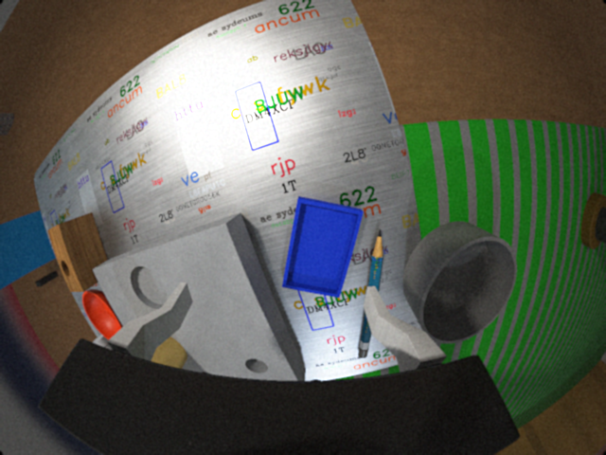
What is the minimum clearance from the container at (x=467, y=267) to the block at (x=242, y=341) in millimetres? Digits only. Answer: 124
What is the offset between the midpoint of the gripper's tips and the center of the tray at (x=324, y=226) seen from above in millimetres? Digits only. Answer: 25
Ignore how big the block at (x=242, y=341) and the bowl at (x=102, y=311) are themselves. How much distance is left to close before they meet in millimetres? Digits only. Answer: 13
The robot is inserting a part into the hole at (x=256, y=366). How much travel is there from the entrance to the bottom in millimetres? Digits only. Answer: 17
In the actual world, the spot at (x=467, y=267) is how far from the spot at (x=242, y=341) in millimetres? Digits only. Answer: 233
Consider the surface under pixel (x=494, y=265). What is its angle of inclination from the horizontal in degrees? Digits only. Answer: 90
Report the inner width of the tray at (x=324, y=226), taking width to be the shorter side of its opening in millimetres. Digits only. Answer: 46
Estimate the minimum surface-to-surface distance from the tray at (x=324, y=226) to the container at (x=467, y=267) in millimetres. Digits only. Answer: 56
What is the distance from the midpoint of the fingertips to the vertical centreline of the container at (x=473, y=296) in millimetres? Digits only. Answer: 161
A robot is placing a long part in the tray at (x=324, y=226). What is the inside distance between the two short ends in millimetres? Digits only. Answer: 74
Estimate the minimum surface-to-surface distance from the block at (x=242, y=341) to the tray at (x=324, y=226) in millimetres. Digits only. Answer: 16
